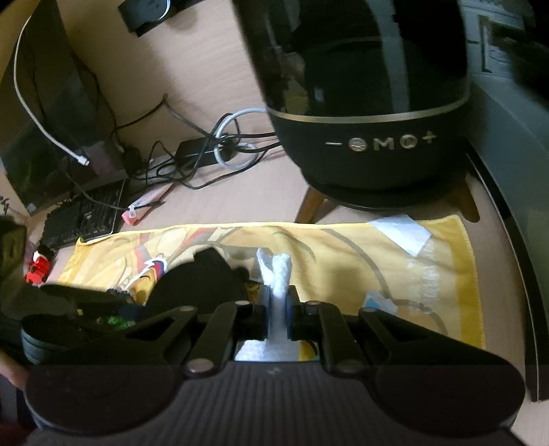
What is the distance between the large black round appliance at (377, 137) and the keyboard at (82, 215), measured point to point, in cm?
A straight line from the large black round appliance at (377, 137) to the keyboard at (82, 215) would be 60.6 cm long.
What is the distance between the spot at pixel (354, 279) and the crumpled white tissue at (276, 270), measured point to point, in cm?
A straight line from the spot at pixel (354, 279) to the crumpled white tissue at (276, 270) would be 11.3 cm long.
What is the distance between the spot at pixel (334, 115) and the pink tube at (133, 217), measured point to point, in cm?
A straight line from the spot at pixel (334, 115) to the pink tube at (133, 217) would be 39.6 cm long.
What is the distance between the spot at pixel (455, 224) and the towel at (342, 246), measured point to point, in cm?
A straight line from the spot at pixel (455, 224) to the towel at (342, 246) would be 12.5 cm long.
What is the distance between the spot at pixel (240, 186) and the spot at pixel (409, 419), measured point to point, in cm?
A straight line from the spot at pixel (240, 186) to the spot at pixel (409, 419) would be 38.4 cm long.
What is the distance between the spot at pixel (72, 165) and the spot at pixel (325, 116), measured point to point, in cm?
A straight line from the spot at pixel (72, 165) to the spot at pixel (325, 116) would be 49.3 cm long.
